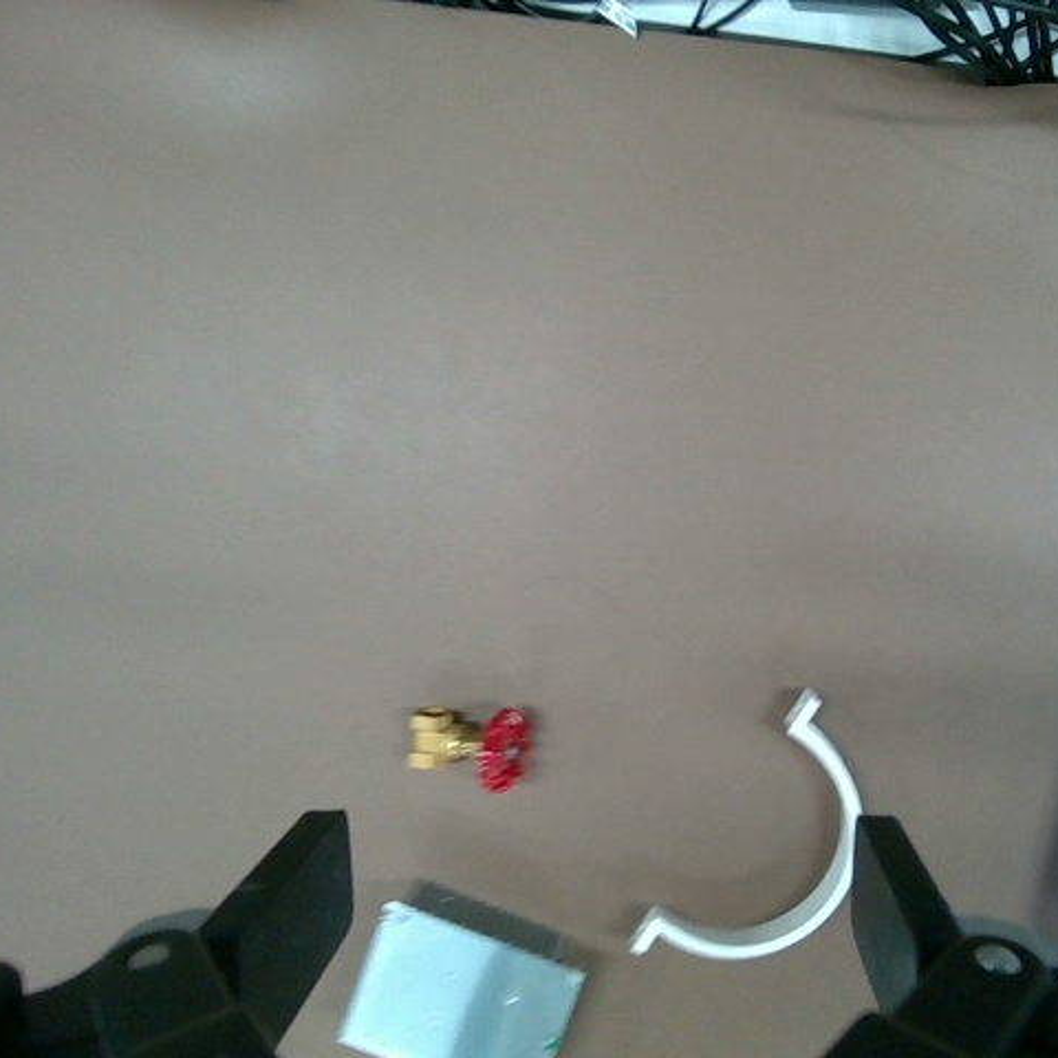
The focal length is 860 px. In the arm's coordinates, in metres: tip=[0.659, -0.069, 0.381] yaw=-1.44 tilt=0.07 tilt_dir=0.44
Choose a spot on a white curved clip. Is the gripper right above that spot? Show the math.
White curved clip: pixel (768, 937)
Going straight down, the gripper lands at: (652, 621)
Error right in the image ≈ 0.071 m
Error up in the image ≈ -0.203 m
Image right, in the arm's axes = (cos(yaw), sin(yaw)) = (cos(-1.44), sin(-1.44)) = (0.130, -0.991)
Image up, in the arm's axes = (-sin(yaw), cos(yaw)) = (0.991, 0.130)
Move = error right · image right + error up · image up = 0.071 · (0.130, -0.991) + (-0.203) · (0.991, 0.130) = (-0.192, -0.097) m
New position = tip + move = (0.659, -0.069) + (-0.192, -0.097) = (0.467, -0.166) m
Length of the move = √((-0.192)² + (-0.097)²) = 0.215 m
Lined up (within 0.02 m)? 0.215 ≥ 0.02, so no
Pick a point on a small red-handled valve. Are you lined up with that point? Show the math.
Small red-handled valve: pixel (503, 750)
Going straight down, the gripper lands at: (652, 621)
Error right in the image ≈ -0.090 m
Error up in the image ≈ -0.073 m
Image right, in the arm's axes = (cos(yaw), sin(yaw)) = (cos(-1.44), sin(-1.44)) = (0.130, -0.991)
Image up, in the arm's axes = (-sin(yaw), cos(yaw)) = (0.991, 0.130)
Move = error right · image right + error up · image up = -0.090 · (0.130, -0.991) + (-0.073) · (0.991, 0.130) = (-0.084, 0.080) m
New position = tip + move = (0.659, -0.069) + (-0.084, 0.080) = (0.575, 0.011) m
Length of the move = √((-0.084)² + 0.080²) = 0.116 m
Lined up (within 0.02 m)? 0.116 ≥ 0.02, so no
